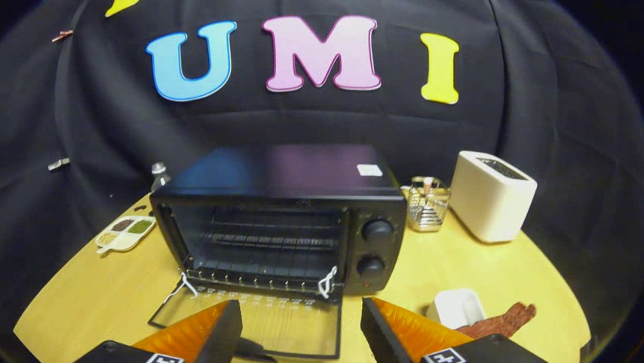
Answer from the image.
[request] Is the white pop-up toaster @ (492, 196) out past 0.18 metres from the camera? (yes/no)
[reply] Yes.
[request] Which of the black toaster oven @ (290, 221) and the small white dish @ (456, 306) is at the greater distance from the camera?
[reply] The black toaster oven.
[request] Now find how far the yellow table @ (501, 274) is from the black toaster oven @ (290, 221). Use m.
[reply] About 0.411 metres.
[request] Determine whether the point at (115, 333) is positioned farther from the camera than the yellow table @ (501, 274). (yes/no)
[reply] No.
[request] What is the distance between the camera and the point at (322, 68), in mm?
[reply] About 689 millimetres.
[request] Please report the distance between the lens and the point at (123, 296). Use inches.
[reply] About 11.2 inches.
